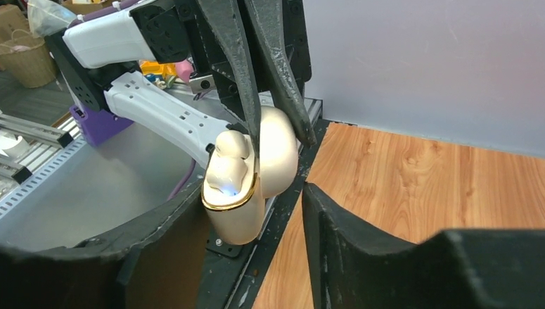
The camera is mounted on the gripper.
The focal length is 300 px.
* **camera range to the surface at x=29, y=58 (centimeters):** 240.3
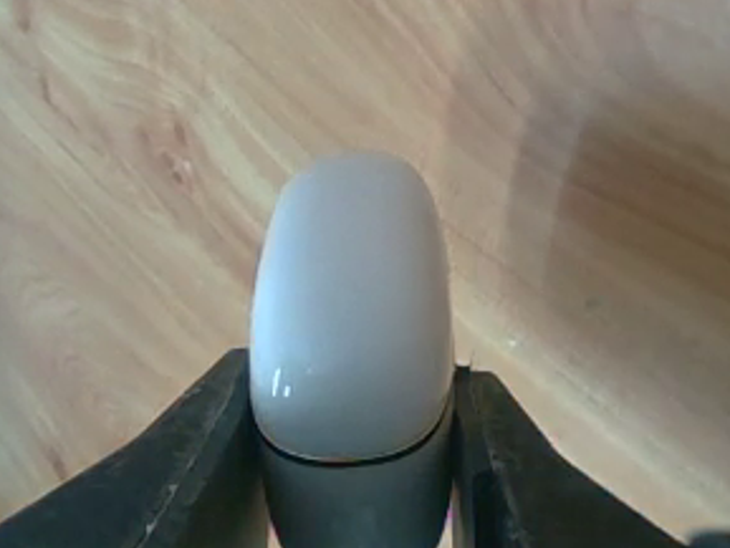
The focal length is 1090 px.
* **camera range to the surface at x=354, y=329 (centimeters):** 11.6
